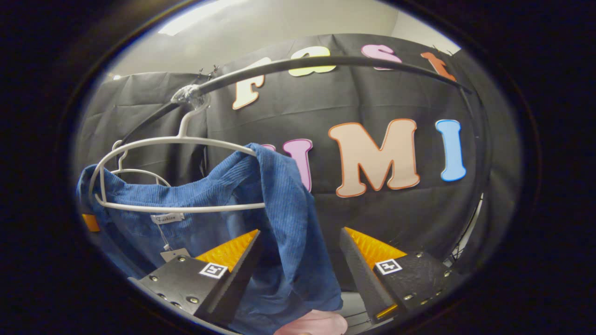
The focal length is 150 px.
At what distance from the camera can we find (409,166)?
44.9 cm

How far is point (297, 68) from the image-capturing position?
13.9 centimetres

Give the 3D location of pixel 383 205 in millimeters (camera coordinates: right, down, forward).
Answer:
(331, 155, 502)

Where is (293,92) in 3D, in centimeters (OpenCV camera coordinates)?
(-2.8, -39.6, 57.2)

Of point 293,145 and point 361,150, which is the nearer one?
point 361,150

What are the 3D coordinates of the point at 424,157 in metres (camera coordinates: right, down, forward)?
(0.483, -0.063, 0.420)

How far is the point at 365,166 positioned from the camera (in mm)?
504

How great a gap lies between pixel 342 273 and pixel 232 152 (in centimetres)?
93.4

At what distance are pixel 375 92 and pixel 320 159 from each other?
39.2 cm

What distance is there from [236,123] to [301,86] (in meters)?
0.381

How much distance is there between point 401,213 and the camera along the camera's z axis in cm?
47.7

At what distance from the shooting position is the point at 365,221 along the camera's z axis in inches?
20.91

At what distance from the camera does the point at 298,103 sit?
56.7 cm

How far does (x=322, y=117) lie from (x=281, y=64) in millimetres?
430

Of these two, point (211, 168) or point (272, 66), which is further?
point (211, 168)

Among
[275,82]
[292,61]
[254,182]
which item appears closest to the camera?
[292,61]

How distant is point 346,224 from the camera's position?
0.559 m

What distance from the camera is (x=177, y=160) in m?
0.574

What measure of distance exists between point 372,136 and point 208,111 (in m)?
0.935

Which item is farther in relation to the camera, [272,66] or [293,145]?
[293,145]

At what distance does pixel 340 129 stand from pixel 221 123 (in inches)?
25.19

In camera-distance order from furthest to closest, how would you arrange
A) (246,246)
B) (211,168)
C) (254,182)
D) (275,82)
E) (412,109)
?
1. (211,168)
2. (275,82)
3. (412,109)
4. (254,182)
5. (246,246)

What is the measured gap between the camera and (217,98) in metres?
0.720
